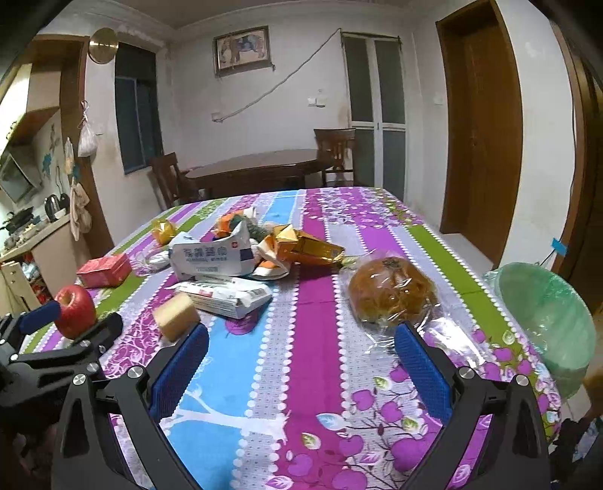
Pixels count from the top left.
In camera coordinates, pixel (159, 339) has a depth of 20.7 cm.
In camera coordinates, pixel (391, 189) has a depth of 253.2 cm.
In camera coordinates, pixel (362, 415) has a depth of 13.2 cm.
In camera coordinates, pixel (244, 287) has a depth of 24.7 cm.
In camera coordinates, pixel (231, 359) has a depth of 18.8 cm.
In camera coordinates, pixel (273, 405) has a depth of 14.7 cm.
